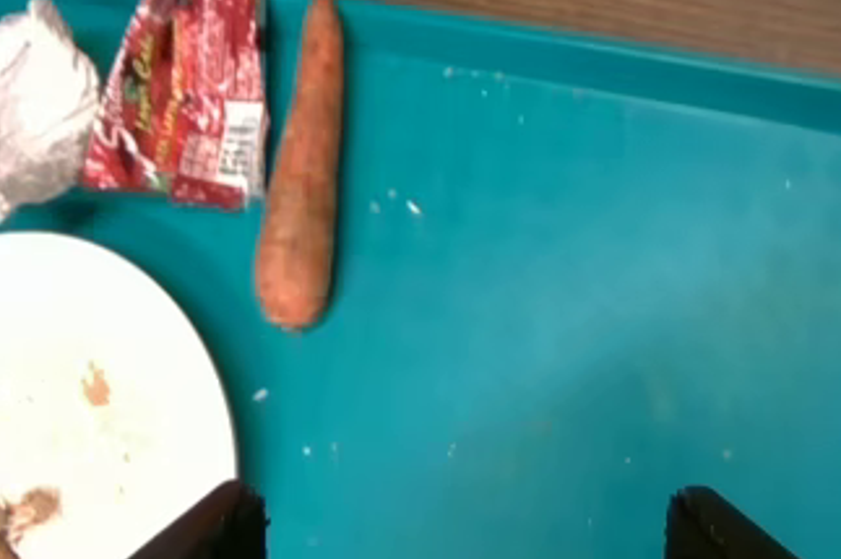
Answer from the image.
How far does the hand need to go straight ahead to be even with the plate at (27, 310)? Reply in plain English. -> Looking down the gripper's axis, the fingertips are behind the plate at (27, 310) by 8.5 inches.
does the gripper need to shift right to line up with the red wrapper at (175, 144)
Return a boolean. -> false
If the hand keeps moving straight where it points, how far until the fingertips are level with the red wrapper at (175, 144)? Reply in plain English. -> Moving straight along its axis, the tool tip reaches the level of the red wrapper at (175, 144) after 9.4 inches.
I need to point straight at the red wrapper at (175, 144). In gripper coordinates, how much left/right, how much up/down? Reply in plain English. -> To line the gripper up with the red wrapper at (175, 144) in its own frame, it should move 4.4 inches left and 1.5 inches down.
